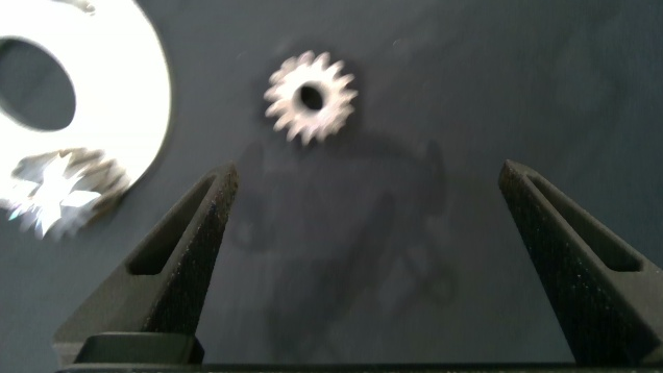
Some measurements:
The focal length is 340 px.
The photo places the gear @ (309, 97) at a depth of 7 inches.
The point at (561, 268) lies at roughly 3 inches from the camera.
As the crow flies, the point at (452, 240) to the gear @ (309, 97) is 5 inches.
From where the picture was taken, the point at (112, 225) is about 8 inches away.
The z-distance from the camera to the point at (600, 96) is 8 inches.
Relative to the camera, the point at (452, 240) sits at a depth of 9 inches.
